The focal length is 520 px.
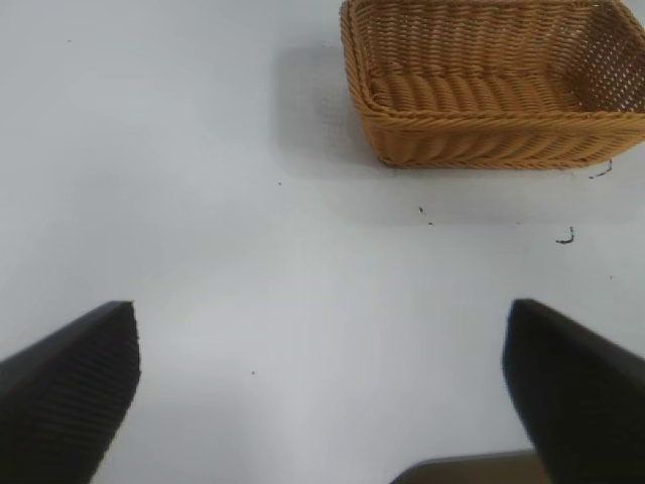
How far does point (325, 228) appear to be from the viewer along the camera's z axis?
39.3cm

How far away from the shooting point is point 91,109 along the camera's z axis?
454 mm

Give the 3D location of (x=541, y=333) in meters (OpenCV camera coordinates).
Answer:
(0.043, 0.021, 0.106)

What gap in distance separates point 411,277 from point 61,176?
280mm

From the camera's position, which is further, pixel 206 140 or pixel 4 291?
pixel 206 140

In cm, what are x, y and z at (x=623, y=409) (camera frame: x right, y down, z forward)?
(4.5, 2.8, 8.0)

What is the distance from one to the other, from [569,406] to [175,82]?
1.510 ft

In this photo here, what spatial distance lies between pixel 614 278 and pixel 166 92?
1.310 feet

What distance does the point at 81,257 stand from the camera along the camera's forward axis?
366 mm

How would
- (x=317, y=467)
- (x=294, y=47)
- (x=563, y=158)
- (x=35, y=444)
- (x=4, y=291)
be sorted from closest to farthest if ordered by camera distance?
(x=35, y=444), (x=317, y=467), (x=4, y=291), (x=563, y=158), (x=294, y=47)

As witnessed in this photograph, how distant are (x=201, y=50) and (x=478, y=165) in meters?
0.288

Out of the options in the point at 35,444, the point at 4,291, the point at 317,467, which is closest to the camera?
the point at 35,444

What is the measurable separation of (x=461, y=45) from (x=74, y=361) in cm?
47.0

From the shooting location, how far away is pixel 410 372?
12.99 inches

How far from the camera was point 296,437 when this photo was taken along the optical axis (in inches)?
11.95

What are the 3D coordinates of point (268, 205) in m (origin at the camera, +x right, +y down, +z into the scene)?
(-0.047, -0.018, 0.403)

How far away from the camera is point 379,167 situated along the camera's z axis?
434 mm

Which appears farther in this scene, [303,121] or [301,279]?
[303,121]

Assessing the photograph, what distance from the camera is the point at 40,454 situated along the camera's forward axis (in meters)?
0.086

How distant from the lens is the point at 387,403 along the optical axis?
317mm

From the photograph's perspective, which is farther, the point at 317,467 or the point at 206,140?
the point at 206,140

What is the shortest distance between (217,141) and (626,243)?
33.6cm

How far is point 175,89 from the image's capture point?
18.77 inches
